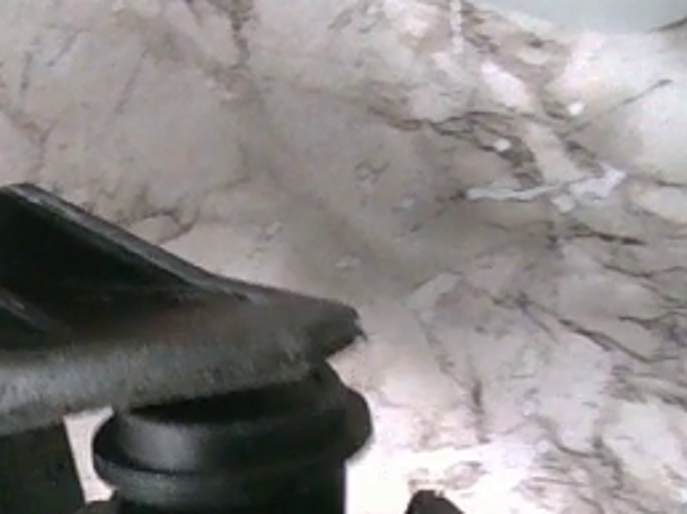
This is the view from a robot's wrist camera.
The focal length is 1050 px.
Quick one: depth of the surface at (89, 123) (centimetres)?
It's roughly 42.5 cm from the lens.

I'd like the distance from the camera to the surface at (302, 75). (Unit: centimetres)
I'd say 37.6 cm.

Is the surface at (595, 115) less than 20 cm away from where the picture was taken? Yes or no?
No

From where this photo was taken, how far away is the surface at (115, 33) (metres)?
The depth is 0.431 m.

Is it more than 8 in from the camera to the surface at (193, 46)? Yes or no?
Yes

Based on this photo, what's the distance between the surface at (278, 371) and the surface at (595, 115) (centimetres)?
approx 21.2 cm

